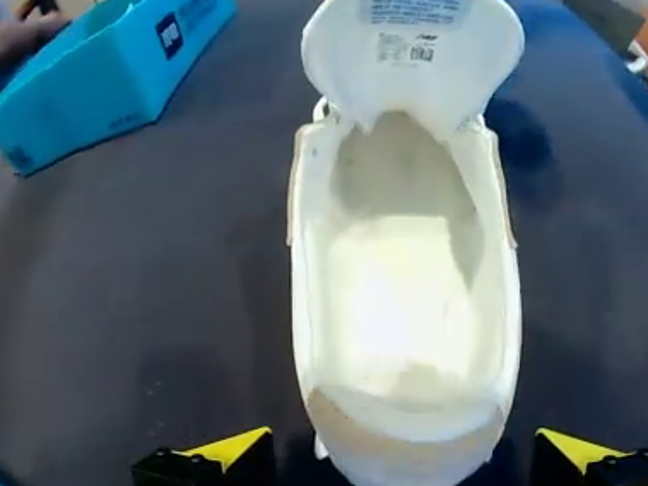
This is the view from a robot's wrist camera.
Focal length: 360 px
For this image, determine the depth of pixel x=202, y=262. Measure in millimeters.
256
Give an estimate of the distance between pixel x=238, y=392 and pixel x=554, y=231. Measure in millimeters.
239
Which is further into the scene, pixel x=486, y=84 or pixel x=554, y=231?
pixel x=554, y=231
the depth at pixel x=628, y=411, in millimeters?
143
what is distance of pixel x=182, y=469 to the camera
Measure in millimeters.
66
Pixel x=529, y=392 is how far from the camera, in millimeters?
167
